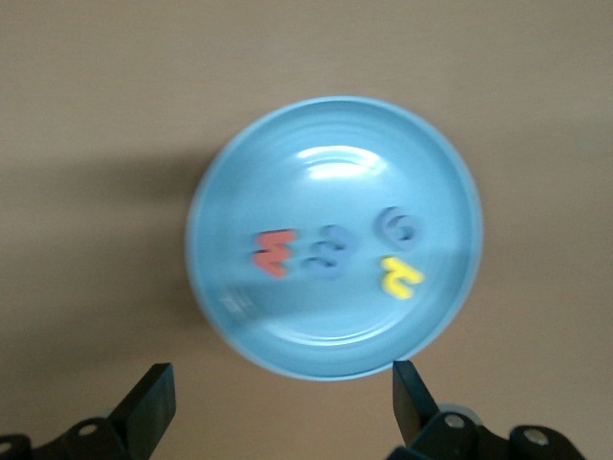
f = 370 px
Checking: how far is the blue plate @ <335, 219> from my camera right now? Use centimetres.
About 26.3 cm

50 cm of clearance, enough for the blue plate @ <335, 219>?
Yes

